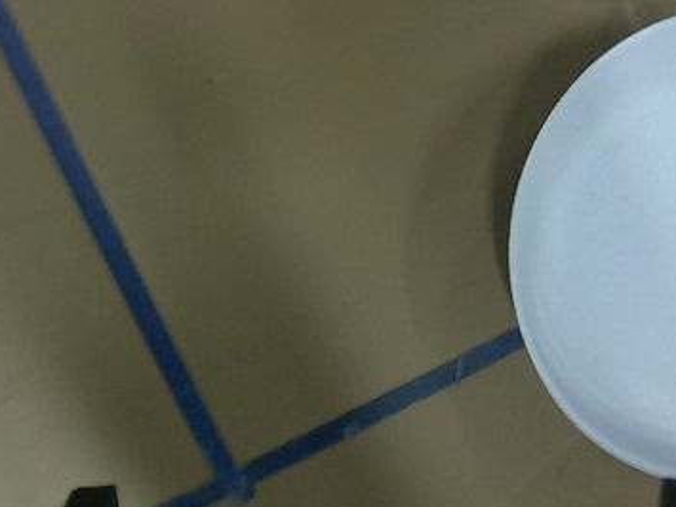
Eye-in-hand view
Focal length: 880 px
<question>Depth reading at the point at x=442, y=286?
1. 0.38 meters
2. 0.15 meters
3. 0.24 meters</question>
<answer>1. 0.38 meters</answer>
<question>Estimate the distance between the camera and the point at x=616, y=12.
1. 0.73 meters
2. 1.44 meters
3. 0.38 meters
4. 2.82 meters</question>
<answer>3. 0.38 meters</answer>
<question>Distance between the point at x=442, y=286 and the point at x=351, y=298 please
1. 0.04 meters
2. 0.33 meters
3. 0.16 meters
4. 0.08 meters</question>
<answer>1. 0.04 meters</answer>
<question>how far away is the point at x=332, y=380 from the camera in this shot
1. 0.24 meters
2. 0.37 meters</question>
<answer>2. 0.37 meters</answer>
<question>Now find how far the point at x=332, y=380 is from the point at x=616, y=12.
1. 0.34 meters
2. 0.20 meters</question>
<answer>2. 0.20 meters</answer>
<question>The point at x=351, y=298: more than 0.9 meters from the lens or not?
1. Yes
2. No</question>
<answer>2. No</answer>
